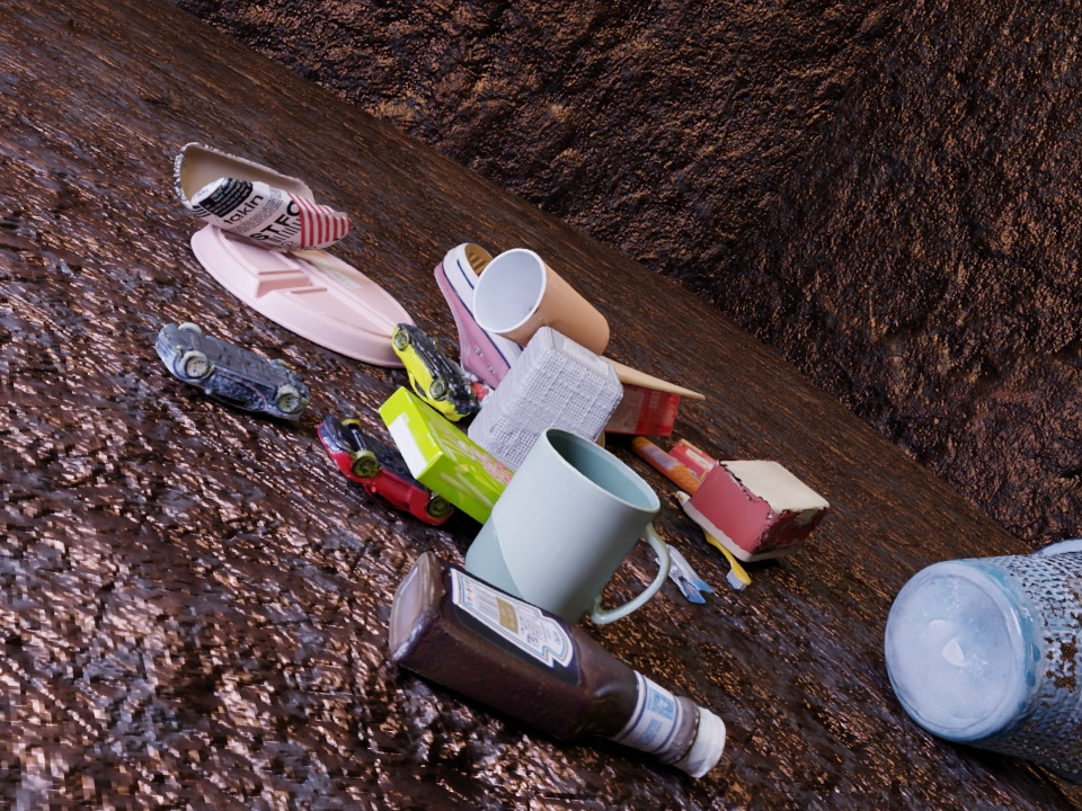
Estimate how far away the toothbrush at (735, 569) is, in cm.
100.3
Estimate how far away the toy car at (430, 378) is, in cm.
90.8
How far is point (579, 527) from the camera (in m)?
0.592
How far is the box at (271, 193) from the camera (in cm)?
93.0
